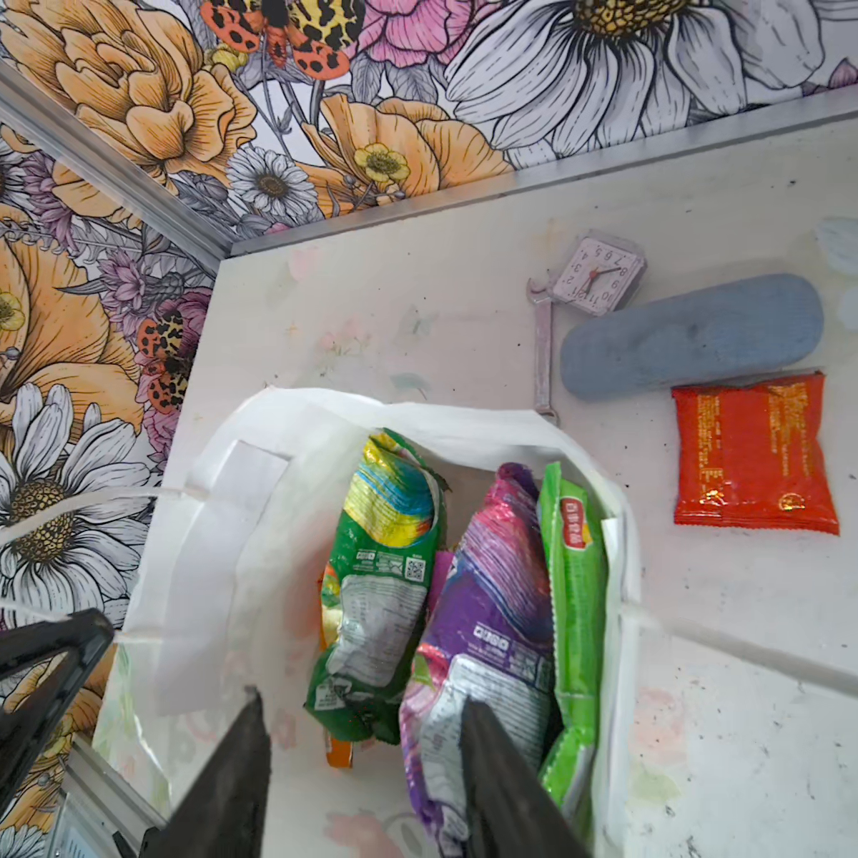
<question>Picture this frame reflected across its vertical center line. On which side of the red packet at (752, 452), left or right, does the snacks at (485, 595) land?</question>
<answer>Right.</answer>
<question>Suppose the snacks at (485, 595) stays put and the gripper edges left from the camera's view. Does the gap between them shrink?</question>
<answer>No.</answer>
<question>If you convert top-origin pixel y to y-up coordinates using y' = height - y, which has the larger y', the snacks at (485, 595) or the red packet at (752, 452)?</question>
<answer>The red packet.</answer>
<question>Does a leftward nudge carry the red packet at (752, 452) toward the centre or away from the centre of the image?</question>
<answer>Toward the centre.</answer>
<question>If you read the image row by row starting at the bottom edge, which of the red packet at (752, 452) or the snacks at (485, 595) comes up first?</question>
<answer>The snacks.</answer>
